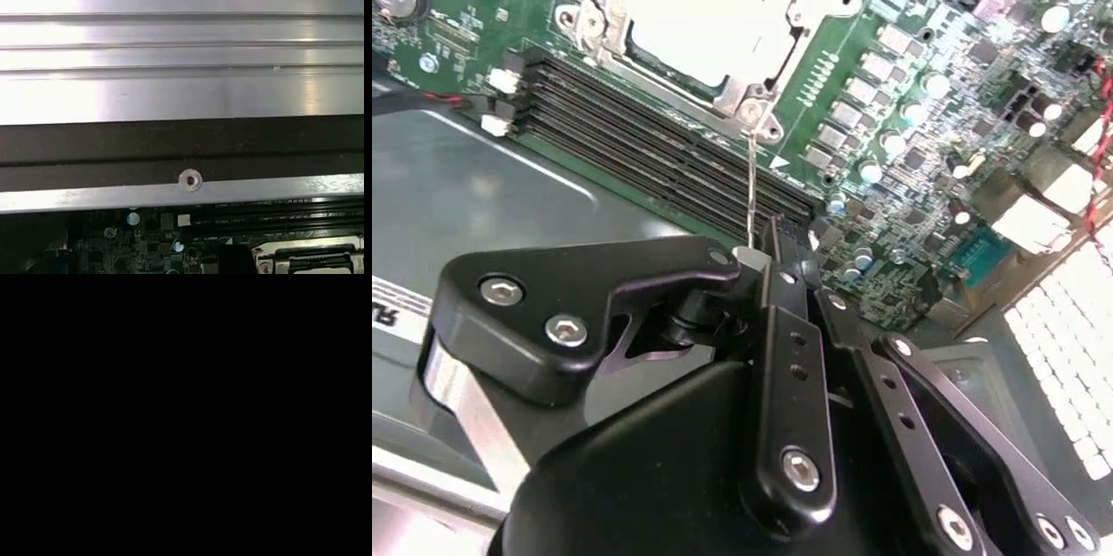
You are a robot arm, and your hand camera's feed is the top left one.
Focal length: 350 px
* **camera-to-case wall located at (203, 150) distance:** 7.7cm.
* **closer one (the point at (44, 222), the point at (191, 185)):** The point at (191, 185).
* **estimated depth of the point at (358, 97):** 25.7cm.
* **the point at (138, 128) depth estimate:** 7.7cm.
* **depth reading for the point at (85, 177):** 7.8cm.
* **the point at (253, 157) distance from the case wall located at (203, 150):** 1.1cm.
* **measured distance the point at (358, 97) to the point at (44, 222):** 23.1cm.
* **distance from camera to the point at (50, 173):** 7.8cm.
